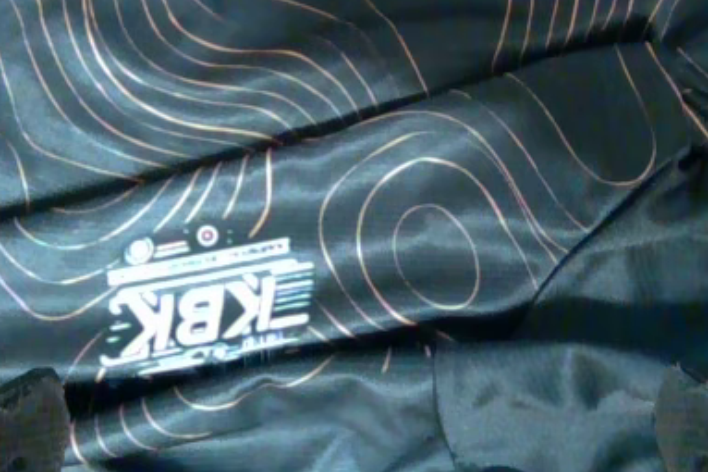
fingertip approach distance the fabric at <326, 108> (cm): 13.2
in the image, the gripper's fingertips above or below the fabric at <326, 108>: below
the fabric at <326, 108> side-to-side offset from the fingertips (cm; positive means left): 1.1
